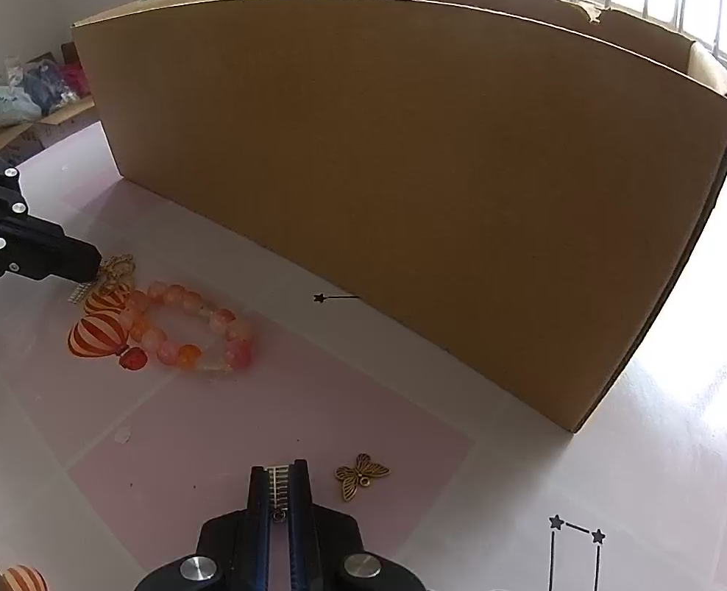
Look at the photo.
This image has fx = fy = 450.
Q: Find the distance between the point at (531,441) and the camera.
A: 5.2 inches
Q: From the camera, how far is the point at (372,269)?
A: 6.2 inches
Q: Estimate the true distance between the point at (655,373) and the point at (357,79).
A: 5.9 inches
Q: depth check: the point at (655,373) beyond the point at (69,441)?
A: yes
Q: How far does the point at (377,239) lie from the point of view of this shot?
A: 5.8 inches
